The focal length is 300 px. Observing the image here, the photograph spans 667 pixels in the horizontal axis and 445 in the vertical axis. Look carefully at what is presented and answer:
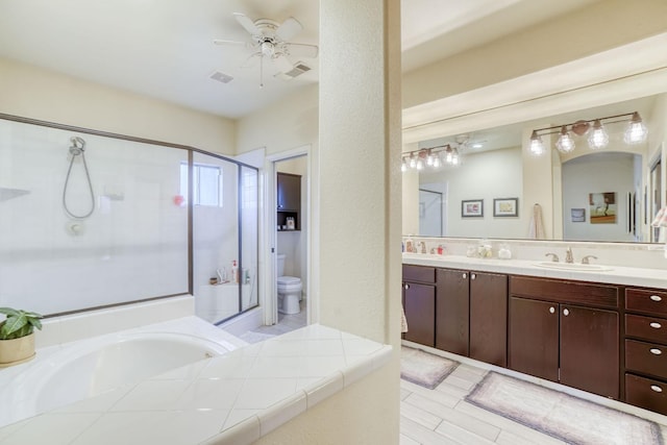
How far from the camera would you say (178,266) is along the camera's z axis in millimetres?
3078

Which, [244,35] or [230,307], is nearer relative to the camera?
[244,35]

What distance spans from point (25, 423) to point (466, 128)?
3.47 meters

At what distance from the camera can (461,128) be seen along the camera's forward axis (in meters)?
3.14

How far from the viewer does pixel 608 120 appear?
2445 millimetres

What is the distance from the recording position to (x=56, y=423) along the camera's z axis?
23.1 inches

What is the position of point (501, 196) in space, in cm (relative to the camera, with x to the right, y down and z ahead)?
(166, -26, 300)

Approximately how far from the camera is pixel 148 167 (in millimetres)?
3215

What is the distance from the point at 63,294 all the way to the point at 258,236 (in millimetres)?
1947

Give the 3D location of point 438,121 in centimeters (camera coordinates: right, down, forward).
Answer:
(110, -106, 319)

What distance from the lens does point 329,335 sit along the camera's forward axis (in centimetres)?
105

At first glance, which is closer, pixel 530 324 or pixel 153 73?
pixel 530 324

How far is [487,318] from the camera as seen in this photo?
2.51 meters

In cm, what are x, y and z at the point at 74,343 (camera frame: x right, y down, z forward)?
(-177, 83, 208)

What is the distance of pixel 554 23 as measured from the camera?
6.70 feet

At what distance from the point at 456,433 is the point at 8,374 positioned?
2495 mm

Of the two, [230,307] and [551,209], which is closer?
[551,209]

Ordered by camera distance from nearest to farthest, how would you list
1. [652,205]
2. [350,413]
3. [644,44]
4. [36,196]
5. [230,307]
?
1. [350,413]
2. [644,44]
3. [652,205]
4. [36,196]
5. [230,307]

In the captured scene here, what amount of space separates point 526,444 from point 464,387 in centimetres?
59

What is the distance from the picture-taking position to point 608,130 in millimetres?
2461

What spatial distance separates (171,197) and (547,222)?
12.3 feet

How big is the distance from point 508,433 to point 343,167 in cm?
187

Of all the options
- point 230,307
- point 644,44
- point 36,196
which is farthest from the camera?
point 230,307
